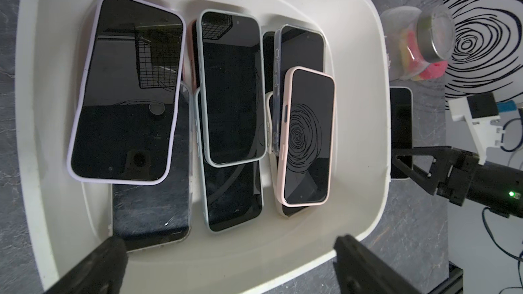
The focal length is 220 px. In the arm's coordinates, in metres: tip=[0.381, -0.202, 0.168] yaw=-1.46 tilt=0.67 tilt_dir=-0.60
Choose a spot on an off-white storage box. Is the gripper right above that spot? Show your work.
Off-white storage box: pixel (28, 89)
Going straight down, the gripper lands at: (164, 178)
Error right in the image ≈ -0.087 m
Error up in the image ≈ 0.067 m
Image right, in the arm's axes = (cos(yaw), sin(yaw)) = (cos(-1.46), sin(-1.46)) = (0.111, -0.994)
Image up, in the arm's axes = (-sin(yaw), cos(yaw)) = (0.994, 0.111)
Move = error right · image right + error up · image up = -0.087 · (0.111, -0.994) + 0.067 · (0.994, 0.111) = (0.057, 0.094) m
Target = tip + move = (0.381, -0.202) + (0.057, 0.094) = (0.438, -0.108) m
Distance to move = √(0.057² + 0.094²) = 0.110 m
Lined up (within 0.02 m)? 0.110 ≥ 0.02, so no
